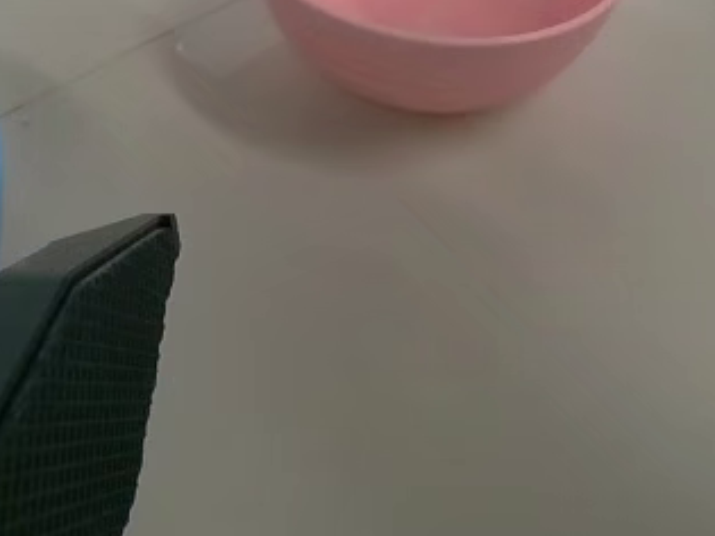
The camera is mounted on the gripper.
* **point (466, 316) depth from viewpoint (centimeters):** 25.7
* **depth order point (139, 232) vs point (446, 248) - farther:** point (446, 248)
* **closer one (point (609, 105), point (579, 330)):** point (579, 330)
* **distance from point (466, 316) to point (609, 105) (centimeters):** 10.9
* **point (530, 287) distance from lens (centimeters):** 26.4
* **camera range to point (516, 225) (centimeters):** 27.8
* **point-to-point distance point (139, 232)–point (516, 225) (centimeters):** 19.7
